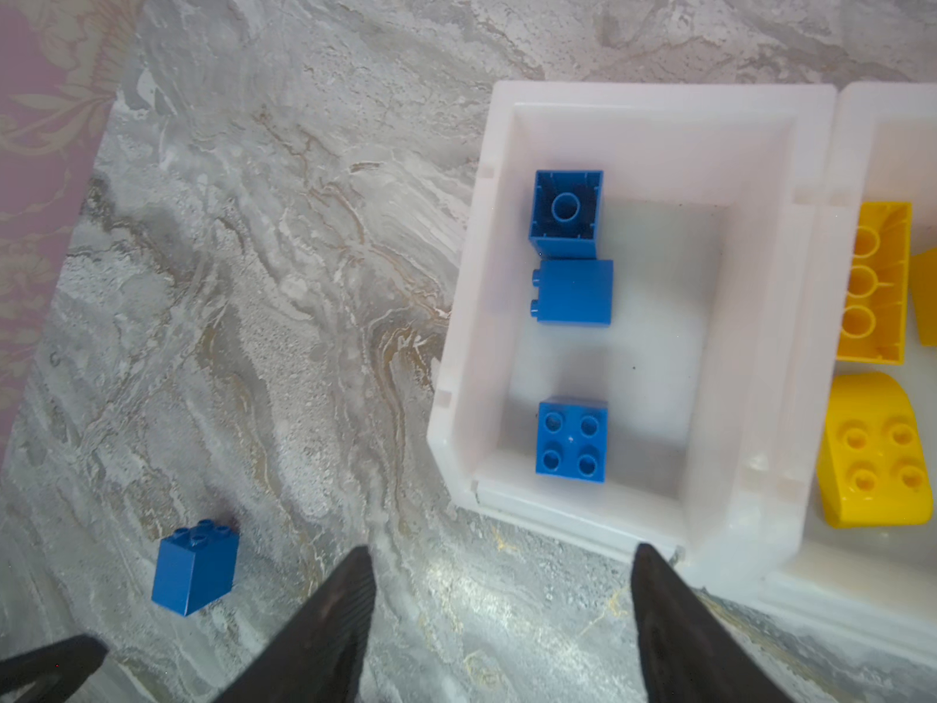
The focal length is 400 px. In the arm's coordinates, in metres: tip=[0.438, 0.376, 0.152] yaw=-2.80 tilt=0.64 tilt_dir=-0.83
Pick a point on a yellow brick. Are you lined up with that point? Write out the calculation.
Yellow brick: at (876, 491)
Going straight down, the gripper lands at: (552, 480)
Error right in the picture: about 0.133 m
Error up in the picture: about -0.001 m
Picture right, in the arm's axes = (cos(yaw), sin(yaw)) = (cos(-2.80), sin(-2.80)) = (-0.942, -0.335)
Picture up, in the arm's axes = (-sin(yaw), cos(yaw)) = (0.335, -0.942)
Move = error right * picture right + error up * picture up = 0.133 * (-0.942, -0.335) + (-0.001) * (0.335, -0.942) = (-0.126, -0.044) m
Goal = tip + move = (0.438, 0.376) + (-0.126, -0.044) = (0.312, 0.332) m
Length of the move = sqrt((-0.126)^2 + (-0.044)^2) = 0.133 m
Lined up (within 0.02 m)? 0.133 >= 0.02, so no
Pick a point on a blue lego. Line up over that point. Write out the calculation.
Blue lego: at (571, 450)
Going straight down, the gripper lands at: (552, 480)
Error right in the picture: about 0.010 m
Error up in the picture: about 0.013 m
Picture right, in the arm's axes = (cos(yaw), sin(yaw)) = (cos(-2.80), sin(-2.80)) = (-0.942, -0.335)
Picture up, in the arm's axes = (-sin(yaw), cos(yaw)) = (0.335, -0.942)
Move = error right * picture right + error up * picture up = 0.010 * (-0.942, -0.335) + 0.013 * (0.335, -0.942) = (-0.005, -0.016) m
Goal = tip + move = (0.438, 0.376) + (-0.005, -0.016) = (0.433, 0.360) m
Length of the move = sqrt((-0.005)^2 + (-0.016)^2) = 0.017 m
Already lined up (within 0.02 m)? 0.017 < 0.02, so yes
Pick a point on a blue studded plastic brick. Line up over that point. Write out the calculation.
Blue studded plastic brick: at (197, 560)
Going straight down, the gripper lands at: (552, 480)
Error right in the picture: about -0.231 m
Error up in the picture: about -0.061 m
Picture right, in the arm's axes = (cos(yaw), sin(yaw)) = (cos(-2.80), sin(-2.80)) = (-0.942, -0.335)
Picture up, in the arm's axes = (-sin(yaw), cos(yaw)) = (0.335, -0.942)
Move = error right * picture right + error up * picture up = -0.231 * (-0.942, -0.335) + (-0.061) * (0.335, -0.942) = (0.197, 0.135) m
Goal = tip + move = (0.438, 0.376) + (0.197, 0.135) = (0.635, 0.511) m
Length of the move = sqrt(0.197^2 + 0.135^2) = 0.239 m
Already lined up (within 0.02 m)? 0.239 >= 0.02, so no
